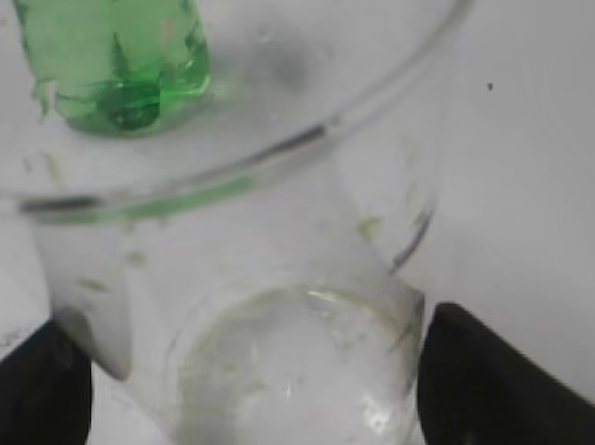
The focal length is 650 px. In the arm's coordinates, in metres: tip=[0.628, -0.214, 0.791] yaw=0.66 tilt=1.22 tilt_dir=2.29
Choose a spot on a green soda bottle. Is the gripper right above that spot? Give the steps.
Green soda bottle: pixel (115, 46)
Spot straight below the gripper: (272, 423)
Offset right in the image ~ -0.041 m
Offset up in the image ~ 0.114 m
Image right, in the arm's axes = (cos(yaw), sin(yaw)) = (cos(0.66), sin(0.66)) = (0.790, 0.613)
Image up, in the arm's axes = (-sin(yaw), cos(yaw)) = (-0.613, 0.790)
Move = offset right * image right + offset up * image up = -0.041 * (0.790, 0.613) + 0.114 * (-0.613, 0.790) = (-0.102, 0.065) m
Goal = tip + move = (0.628, -0.214) + (-0.102, 0.065) = (0.526, -0.149) m
Distance to move = sqrt((-0.102)**2 + 0.065**2) = 0.121 m
Lined up (within 0.02 m)? 0.121 >= 0.02, so no
